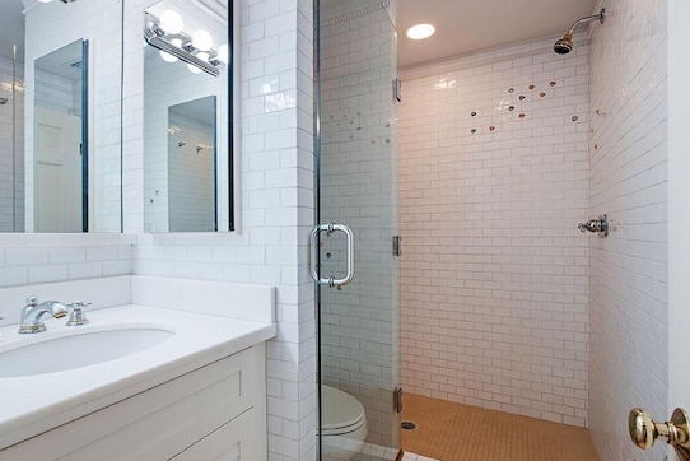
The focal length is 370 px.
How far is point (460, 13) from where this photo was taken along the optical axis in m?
2.10

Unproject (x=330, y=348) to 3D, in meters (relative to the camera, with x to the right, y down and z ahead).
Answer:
(-0.06, 0.43, 1.33)

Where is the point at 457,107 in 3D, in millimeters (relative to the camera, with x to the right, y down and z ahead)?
(793, -869, 2654)

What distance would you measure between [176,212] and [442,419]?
210 cm

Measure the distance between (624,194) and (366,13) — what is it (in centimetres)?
134

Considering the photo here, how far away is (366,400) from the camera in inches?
64.0

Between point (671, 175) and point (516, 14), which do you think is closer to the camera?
point (671, 175)

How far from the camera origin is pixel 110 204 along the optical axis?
4.94 ft

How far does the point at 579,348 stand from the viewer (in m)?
2.34

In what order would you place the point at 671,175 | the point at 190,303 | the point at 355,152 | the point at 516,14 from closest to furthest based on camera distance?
the point at 671,175 → the point at 190,303 → the point at 355,152 → the point at 516,14

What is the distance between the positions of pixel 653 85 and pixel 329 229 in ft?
3.67

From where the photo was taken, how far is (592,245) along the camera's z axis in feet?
7.30

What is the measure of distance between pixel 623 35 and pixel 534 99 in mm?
892

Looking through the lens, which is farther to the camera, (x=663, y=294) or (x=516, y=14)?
(x=516, y=14)

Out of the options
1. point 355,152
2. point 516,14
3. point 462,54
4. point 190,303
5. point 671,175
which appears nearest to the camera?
point 671,175

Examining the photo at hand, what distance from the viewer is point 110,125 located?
4.93 ft

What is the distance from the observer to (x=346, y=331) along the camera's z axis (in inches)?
58.0

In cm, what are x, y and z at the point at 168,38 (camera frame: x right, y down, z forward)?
(-68, -74, 140)

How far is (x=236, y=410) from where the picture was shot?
1.04m

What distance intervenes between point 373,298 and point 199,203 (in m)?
0.90

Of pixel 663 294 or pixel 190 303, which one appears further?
pixel 190 303

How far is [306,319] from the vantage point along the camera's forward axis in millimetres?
1202

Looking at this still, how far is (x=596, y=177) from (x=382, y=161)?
1225 mm
